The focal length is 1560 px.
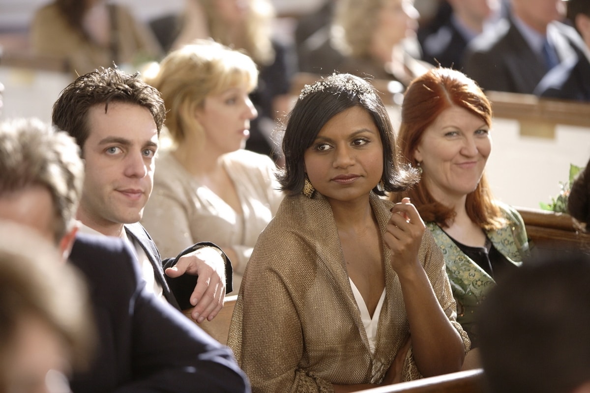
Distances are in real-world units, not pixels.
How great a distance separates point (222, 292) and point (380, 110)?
0.74 m

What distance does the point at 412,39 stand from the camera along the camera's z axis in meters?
13.2

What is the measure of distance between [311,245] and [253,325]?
0.29 meters

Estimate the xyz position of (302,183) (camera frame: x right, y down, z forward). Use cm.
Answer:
(2, -4, 443)

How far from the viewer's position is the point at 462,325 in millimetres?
5121

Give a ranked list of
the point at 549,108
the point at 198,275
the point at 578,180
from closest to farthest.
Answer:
the point at 198,275 → the point at 578,180 → the point at 549,108

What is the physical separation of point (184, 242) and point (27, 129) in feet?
12.0

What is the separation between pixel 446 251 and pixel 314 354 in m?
1.16

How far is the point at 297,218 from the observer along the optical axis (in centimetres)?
434

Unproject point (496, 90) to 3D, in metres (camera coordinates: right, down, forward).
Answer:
(1.34, -0.70, 10.37)

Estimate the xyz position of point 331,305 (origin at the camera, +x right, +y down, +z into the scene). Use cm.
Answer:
(10, 29, 419)

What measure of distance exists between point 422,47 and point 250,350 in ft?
36.2

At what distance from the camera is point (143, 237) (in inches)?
169

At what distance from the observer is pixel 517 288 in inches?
80.3

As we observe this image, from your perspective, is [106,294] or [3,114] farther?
[3,114]

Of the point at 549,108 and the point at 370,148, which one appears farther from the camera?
the point at 549,108

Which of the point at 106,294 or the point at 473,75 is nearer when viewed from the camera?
the point at 106,294

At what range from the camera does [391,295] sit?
4.35 meters

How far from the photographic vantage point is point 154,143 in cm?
433

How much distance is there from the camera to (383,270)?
4465 mm

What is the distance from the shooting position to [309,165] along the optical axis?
4383 millimetres

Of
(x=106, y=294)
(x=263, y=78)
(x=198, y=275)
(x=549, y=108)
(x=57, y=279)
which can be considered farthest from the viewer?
(x=263, y=78)

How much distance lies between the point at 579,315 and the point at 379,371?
2286 mm
